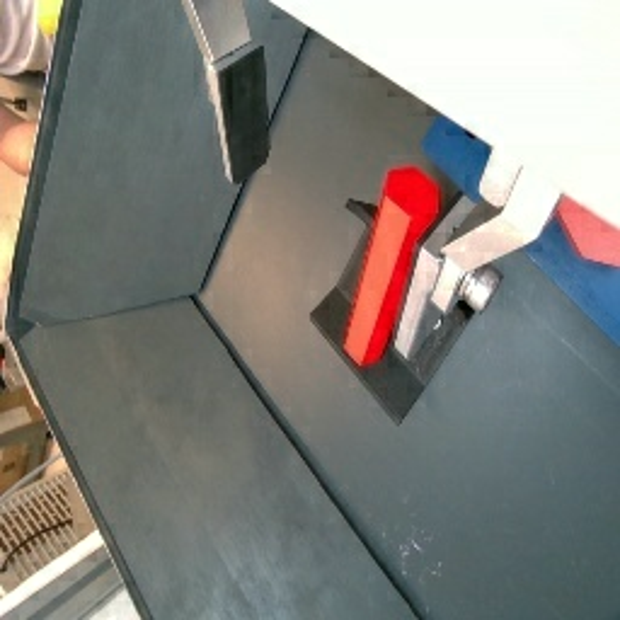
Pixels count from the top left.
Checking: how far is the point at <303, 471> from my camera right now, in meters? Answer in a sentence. The estimated depth of the point at <303, 471> from the camera is 0.437 m.
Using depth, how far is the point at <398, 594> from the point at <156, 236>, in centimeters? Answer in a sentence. The Euclidean distance from the point at <398, 594> to the point at <156, 236> measures 41.5 cm.
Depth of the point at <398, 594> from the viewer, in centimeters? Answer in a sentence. The distance from the camera to the point at <398, 594> is 39.1 cm.
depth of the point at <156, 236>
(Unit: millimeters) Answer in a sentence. The depth of the point at <156, 236> is 473 mm.
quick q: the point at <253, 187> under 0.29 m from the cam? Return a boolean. False
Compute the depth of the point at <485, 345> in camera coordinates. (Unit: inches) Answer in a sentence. The point at <485, 345> lies at roughly 13.4 in from the camera.
